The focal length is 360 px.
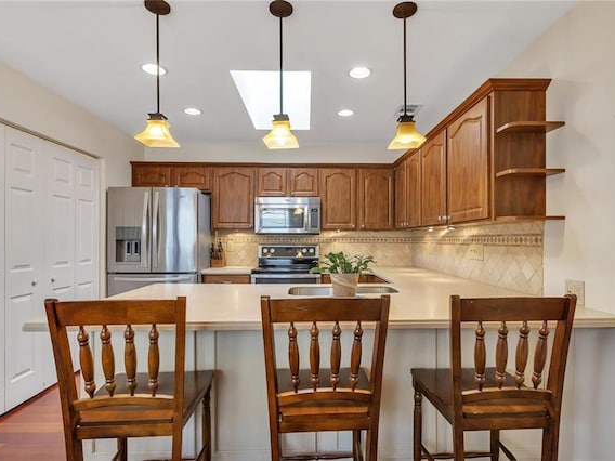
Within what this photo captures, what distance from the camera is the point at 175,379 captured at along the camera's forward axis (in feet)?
3.87

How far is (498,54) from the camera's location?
210cm

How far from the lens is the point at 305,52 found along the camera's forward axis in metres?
2.08

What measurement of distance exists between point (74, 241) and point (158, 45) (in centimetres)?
204

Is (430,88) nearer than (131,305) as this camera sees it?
No

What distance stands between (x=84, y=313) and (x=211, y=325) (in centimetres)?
45

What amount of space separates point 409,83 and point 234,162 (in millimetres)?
2236

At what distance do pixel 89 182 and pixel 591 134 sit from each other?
12.2 ft

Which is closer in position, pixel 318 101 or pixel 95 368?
pixel 95 368

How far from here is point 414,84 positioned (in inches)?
99.6

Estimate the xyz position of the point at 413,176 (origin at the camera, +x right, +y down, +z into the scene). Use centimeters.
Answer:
(99, -50, 331)

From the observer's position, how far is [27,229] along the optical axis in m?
2.61

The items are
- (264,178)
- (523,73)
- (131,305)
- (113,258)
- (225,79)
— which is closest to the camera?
(131,305)

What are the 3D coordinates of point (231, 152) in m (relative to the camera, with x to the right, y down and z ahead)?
(-0.89, -0.92, 4.20)

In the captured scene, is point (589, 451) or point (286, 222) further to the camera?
point (286, 222)

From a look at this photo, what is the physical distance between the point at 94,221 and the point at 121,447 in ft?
8.10

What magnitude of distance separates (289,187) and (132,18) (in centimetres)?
244

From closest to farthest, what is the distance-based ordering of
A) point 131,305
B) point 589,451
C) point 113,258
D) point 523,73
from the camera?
point 131,305 < point 589,451 < point 523,73 < point 113,258

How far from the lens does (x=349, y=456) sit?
1.56 m

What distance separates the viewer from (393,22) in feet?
5.87

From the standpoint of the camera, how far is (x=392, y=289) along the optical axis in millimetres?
2427

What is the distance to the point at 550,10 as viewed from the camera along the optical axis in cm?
170

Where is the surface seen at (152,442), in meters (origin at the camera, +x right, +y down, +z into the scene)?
(-0.72, 0.98, 1.68)
